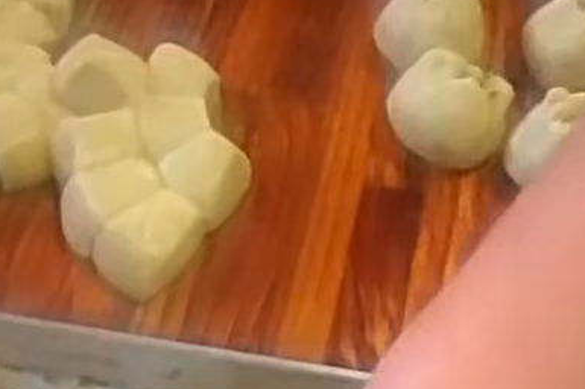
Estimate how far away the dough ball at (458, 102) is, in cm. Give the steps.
Opposite edges: (390, 87), (503, 144)
Actual size ≈ 8.5 cm
Size in the image = √((503 - 390)² + (144 - 87)²) = 127 px
Focal length ≈ 1100 px
Distance from the camera = focal length × actual size / size in the image = 1100 × 8.5 / 127 = 73.6 cm
